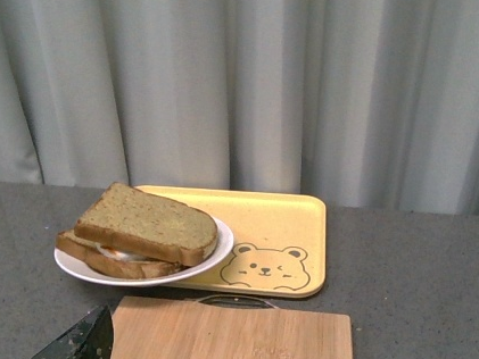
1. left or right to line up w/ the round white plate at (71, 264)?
left
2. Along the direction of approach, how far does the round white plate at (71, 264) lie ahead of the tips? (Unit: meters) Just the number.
0.317
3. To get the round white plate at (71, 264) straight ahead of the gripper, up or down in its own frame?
down
